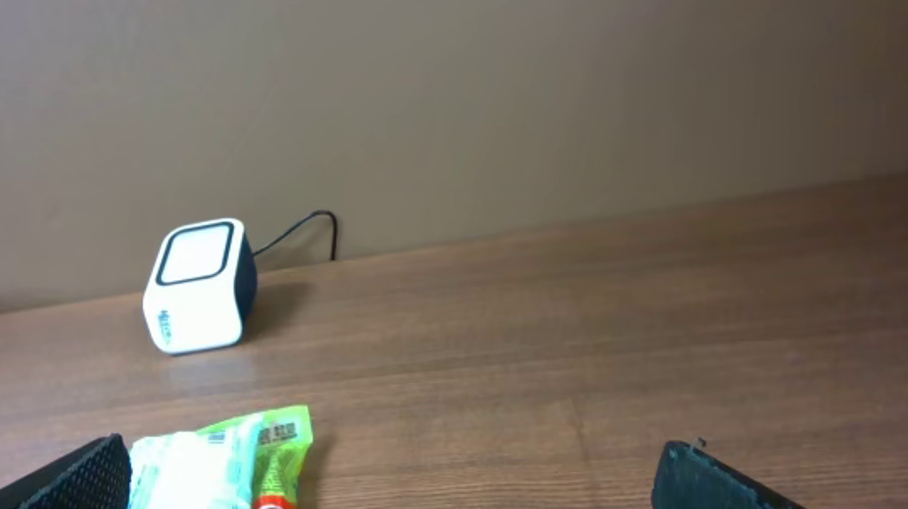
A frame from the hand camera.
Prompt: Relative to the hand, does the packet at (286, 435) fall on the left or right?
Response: left

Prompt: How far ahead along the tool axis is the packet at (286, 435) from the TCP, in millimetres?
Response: 198 millimetres in the pointing direction.

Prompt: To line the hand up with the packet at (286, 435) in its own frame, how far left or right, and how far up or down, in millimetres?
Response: Move the gripper 68 millimetres left and 172 millimetres down.

